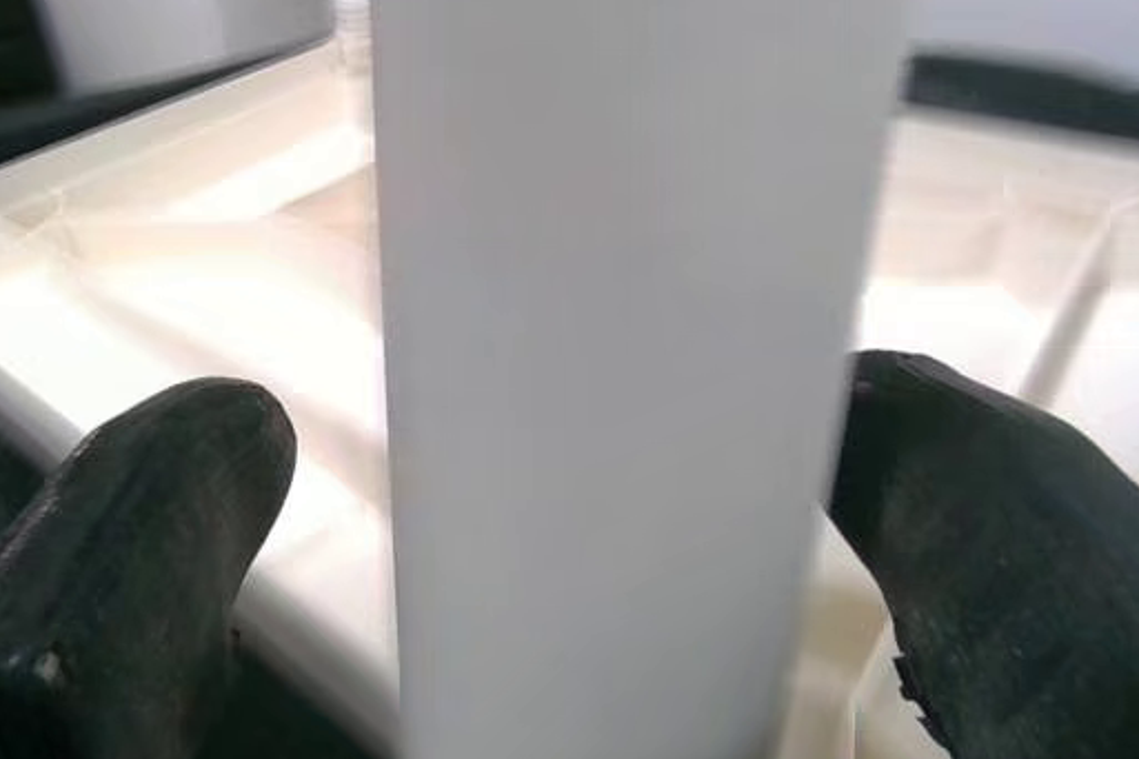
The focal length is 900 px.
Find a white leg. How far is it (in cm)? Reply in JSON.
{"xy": [689, 320], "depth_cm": 5.8}
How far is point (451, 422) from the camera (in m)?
0.062
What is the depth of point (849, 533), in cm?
7.7
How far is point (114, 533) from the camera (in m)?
0.064
